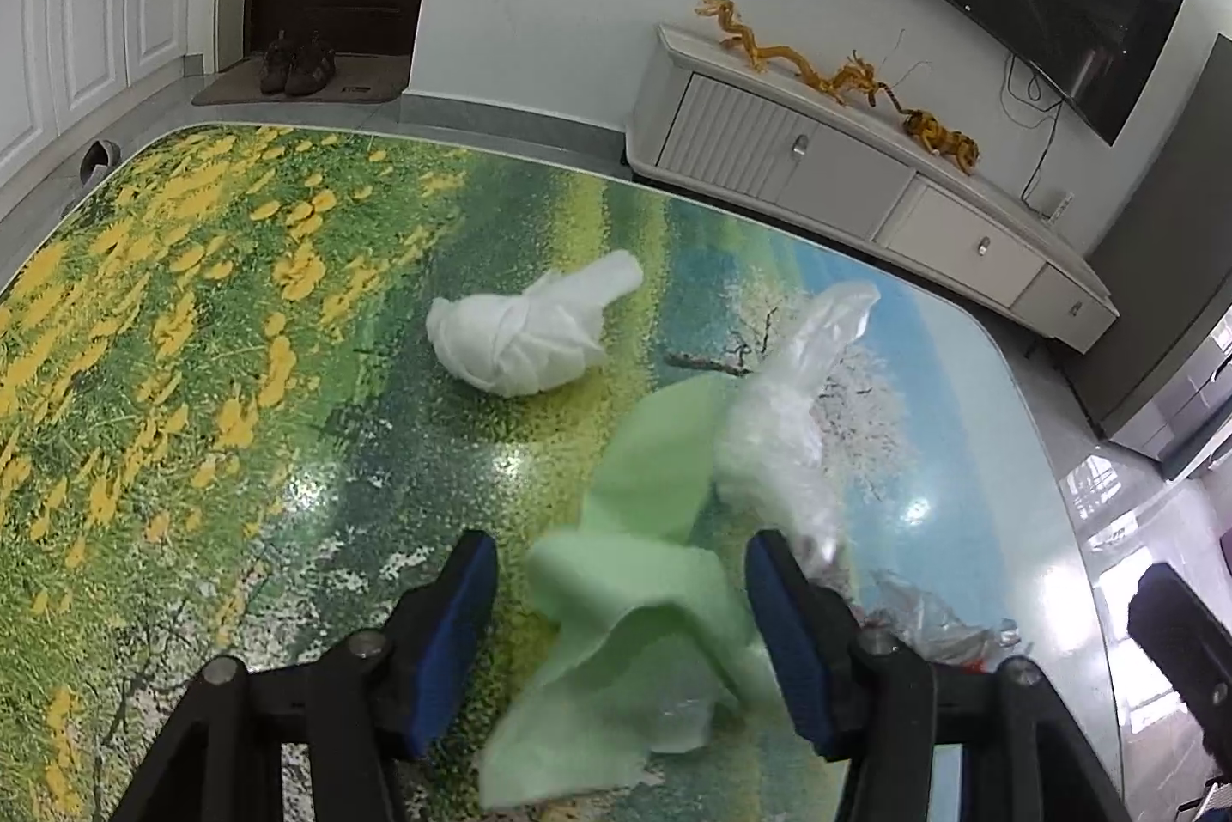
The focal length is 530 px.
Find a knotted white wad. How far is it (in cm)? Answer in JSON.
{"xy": [527, 338], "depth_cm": 14.6}
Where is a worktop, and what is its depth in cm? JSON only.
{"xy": [200, 354], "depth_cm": 13.6}
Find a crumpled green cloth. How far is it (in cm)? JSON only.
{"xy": [630, 594], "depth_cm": 10.6}
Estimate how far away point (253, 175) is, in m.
0.200
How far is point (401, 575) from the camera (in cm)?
12.0
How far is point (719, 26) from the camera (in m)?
0.955
